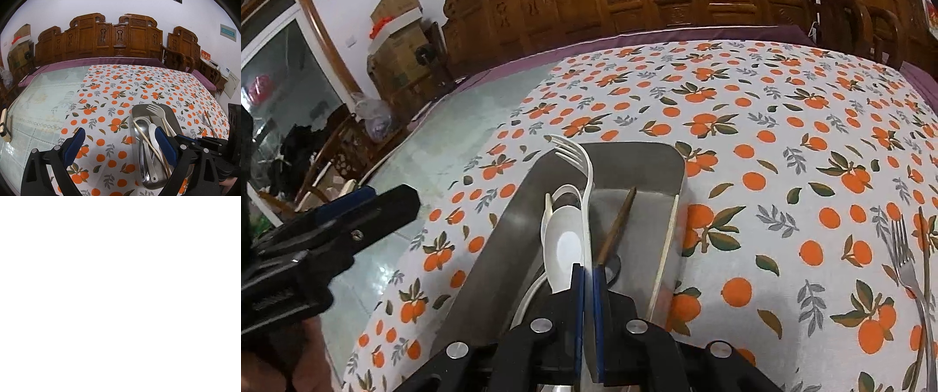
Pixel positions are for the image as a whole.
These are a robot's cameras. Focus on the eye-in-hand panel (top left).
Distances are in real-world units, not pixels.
Distance (point (123, 128), point (92, 120)) ... 10 centimeters.
how much farther point (75, 83) is than point (109, 106) ... 11 centimeters.
more distant of point (167, 92) / point (114, 121) ... Point (167, 92).
greater camera distance (point (123, 128), point (153, 98)) ... Point (153, 98).
point (92, 120) distance from viewpoint ... 27 centimeters.
point (109, 106) / point (153, 98) distance ... 17 centimeters.
line length point (114, 121) to point (75, 83) ... 30 centimeters.
